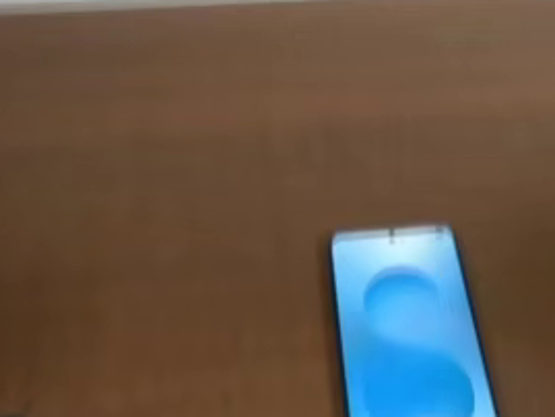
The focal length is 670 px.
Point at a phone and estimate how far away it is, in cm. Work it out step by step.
Position in the image: (421, 413)
Opposite edges: (346, 376), (483, 360)
Apparent span = √((483 − 346)² + (376 − 360)²) = 138 px
Actual span ≈ 7.2 cm
Distance = focal length × actual span / apparent span = 670 × 7.2 / 138 = 35.0 cm
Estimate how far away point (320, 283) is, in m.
0.384
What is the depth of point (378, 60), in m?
0.504
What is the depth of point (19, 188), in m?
0.414
